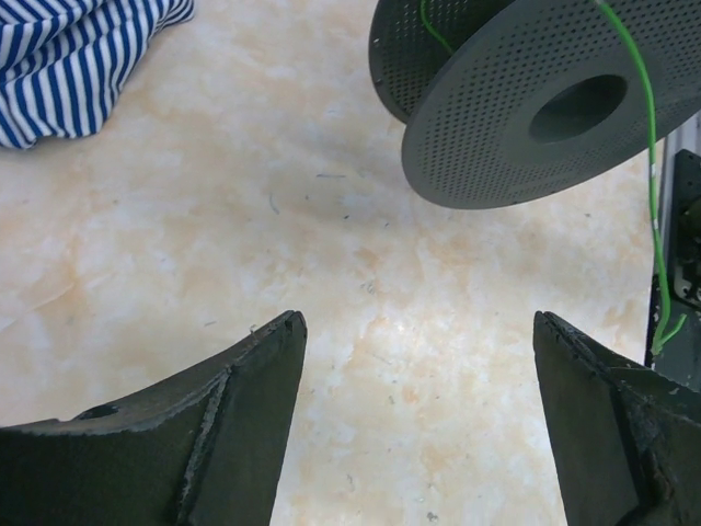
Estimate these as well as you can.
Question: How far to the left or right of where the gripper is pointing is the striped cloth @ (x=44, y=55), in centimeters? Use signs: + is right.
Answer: -27

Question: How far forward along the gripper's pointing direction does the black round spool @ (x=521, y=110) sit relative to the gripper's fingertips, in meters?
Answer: 0.12

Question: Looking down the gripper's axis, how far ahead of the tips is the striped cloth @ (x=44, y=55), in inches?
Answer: 10

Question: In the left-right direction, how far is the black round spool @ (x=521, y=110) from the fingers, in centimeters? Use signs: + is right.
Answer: 5

